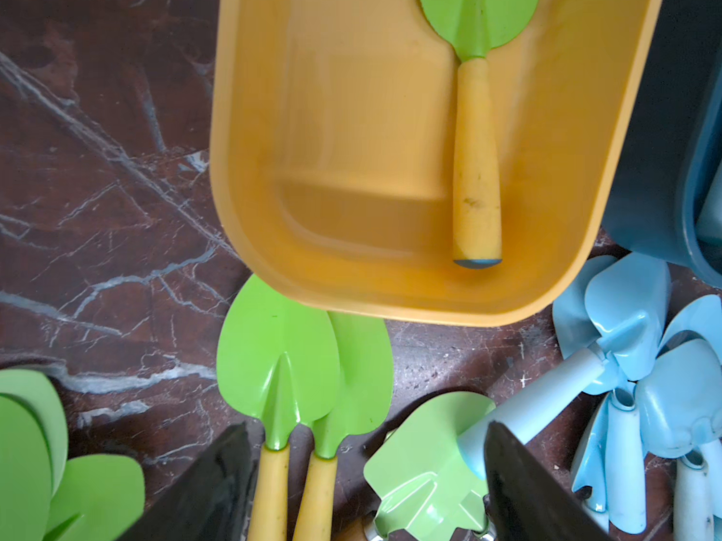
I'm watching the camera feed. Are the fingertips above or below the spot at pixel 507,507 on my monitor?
above
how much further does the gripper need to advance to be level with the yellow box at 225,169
5 cm
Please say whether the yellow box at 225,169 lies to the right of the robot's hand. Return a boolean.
false
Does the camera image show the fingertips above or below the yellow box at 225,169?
below
